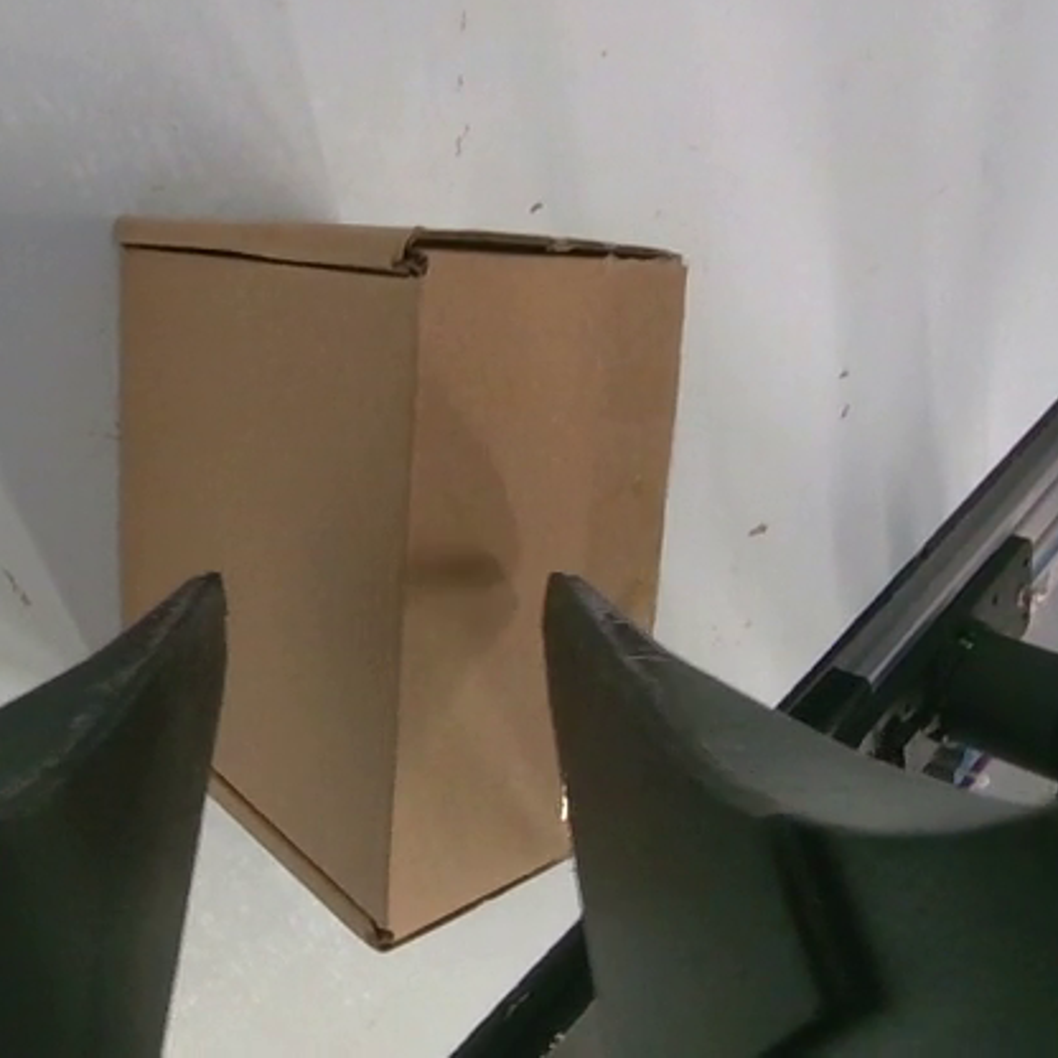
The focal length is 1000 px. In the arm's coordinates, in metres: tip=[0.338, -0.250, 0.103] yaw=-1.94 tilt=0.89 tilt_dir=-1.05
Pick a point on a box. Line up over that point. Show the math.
Box: pixel (392, 423)
Where the gripper would land: (344, 558)
Offset right in the picture ≈ 0.002 m
Offset up in the picture ≈ 0.022 m
Picture right, in the arm's axes = (cos(yaw), sin(yaw)) = (cos(-1.94), sin(-1.94)) = (-0.361, -0.933)
Picture up, in the arm's axes = (-sin(yaw), cos(yaw)) = (0.933, -0.361)
Move = offset right × picture right + offset up × picture up = 0.002 × (-0.361, -0.933) + 0.022 × (0.933, -0.361) = (0.020, -0.010) m
Goal = tip + move = (0.338, -0.250) + (0.020, -0.010) = (0.358, -0.260) m
Length of the move = √(0.020² + (-0.010)²) = 0.022 m
Already lined up (within 0.02 m)? 0.022 ≥ 0.02, so no
